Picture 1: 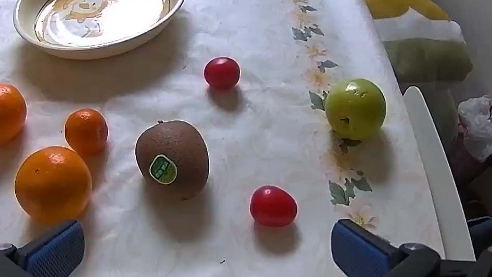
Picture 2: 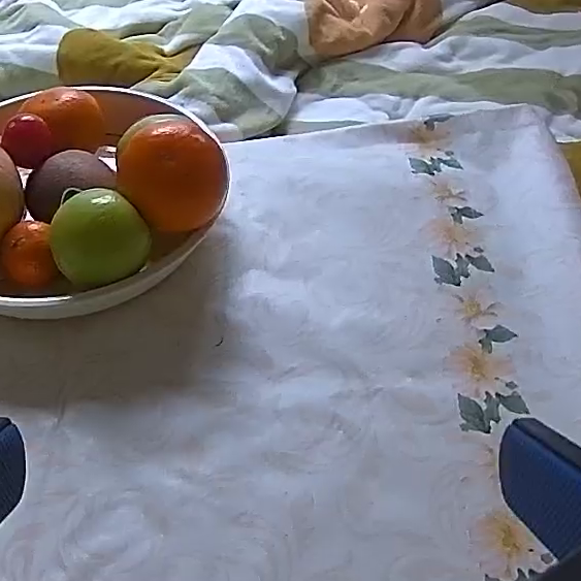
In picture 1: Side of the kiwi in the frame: left.
